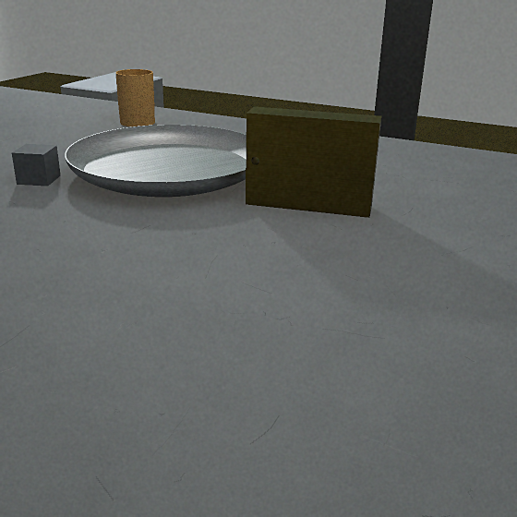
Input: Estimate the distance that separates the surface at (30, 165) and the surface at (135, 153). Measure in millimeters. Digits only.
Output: 137
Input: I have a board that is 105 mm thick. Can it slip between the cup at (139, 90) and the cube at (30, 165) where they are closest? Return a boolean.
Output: True
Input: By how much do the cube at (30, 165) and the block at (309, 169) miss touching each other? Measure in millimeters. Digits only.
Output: 216
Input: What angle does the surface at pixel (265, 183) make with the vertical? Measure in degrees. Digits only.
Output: 0
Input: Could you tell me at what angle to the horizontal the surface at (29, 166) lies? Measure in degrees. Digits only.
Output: 90
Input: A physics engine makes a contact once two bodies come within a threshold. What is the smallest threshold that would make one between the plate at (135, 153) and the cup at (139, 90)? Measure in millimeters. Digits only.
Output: 101
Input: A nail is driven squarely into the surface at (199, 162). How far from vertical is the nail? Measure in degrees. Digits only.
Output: 0
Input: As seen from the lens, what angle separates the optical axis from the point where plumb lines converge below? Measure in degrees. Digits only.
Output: 64
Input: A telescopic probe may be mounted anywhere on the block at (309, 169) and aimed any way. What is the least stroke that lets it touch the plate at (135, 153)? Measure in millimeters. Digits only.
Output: 6
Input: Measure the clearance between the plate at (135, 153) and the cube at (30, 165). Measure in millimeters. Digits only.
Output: 9
